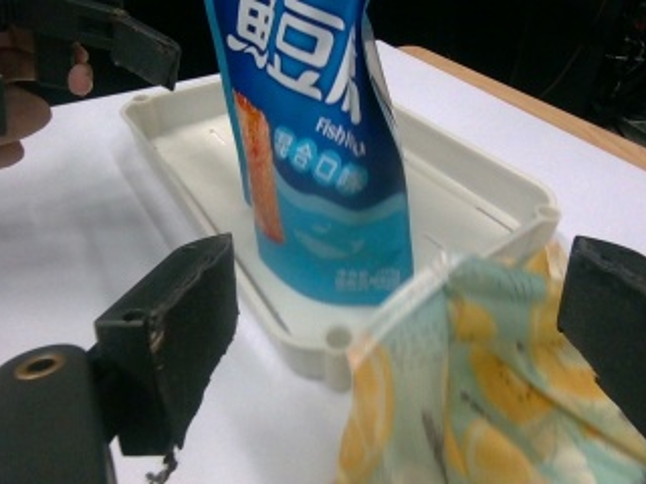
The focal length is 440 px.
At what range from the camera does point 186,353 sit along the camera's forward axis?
0.247 feet

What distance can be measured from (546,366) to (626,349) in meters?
0.133

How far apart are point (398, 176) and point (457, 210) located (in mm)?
149

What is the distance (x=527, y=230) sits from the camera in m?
0.258

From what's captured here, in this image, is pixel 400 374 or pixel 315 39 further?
pixel 315 39

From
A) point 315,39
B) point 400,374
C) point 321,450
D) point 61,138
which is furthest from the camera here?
point 61,138

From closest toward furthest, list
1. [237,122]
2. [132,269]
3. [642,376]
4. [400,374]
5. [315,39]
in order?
1. [642,376]
2. [400,374]
3. [315,39]
4. [237,122]
5. [132,269]

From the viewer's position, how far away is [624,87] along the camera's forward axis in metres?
1.618

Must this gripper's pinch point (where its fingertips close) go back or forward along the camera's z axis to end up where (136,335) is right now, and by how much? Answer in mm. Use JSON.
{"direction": "back", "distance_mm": 47}

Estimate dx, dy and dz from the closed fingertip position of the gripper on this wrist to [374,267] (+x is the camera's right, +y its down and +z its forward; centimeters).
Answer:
(1.1, 0.5, 12.1)

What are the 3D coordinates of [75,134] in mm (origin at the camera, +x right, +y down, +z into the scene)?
(-237, -104, 437)

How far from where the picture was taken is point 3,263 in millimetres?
310

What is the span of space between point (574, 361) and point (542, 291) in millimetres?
63

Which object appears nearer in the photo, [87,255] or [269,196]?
[269,196]

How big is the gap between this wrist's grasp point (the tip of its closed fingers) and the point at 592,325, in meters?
0.047

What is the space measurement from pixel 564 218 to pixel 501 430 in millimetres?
203

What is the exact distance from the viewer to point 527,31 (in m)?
1.380

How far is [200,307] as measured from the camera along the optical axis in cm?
8.0

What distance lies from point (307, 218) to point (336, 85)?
6.8 cm

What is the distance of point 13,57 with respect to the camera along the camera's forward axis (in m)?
0.244

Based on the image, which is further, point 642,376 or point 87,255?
point 87,255

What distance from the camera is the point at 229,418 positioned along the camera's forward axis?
0.220m

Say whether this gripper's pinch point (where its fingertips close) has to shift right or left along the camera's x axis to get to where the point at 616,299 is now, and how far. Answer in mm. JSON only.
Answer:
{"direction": "right", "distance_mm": 37}

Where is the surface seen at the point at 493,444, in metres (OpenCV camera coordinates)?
(0.073, 0.087, 0.182)

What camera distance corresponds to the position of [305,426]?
21.4 centimetres

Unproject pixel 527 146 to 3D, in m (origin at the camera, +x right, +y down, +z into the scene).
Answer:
(0.196, -0.092, 0.404)

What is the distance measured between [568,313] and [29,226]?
0.366 m
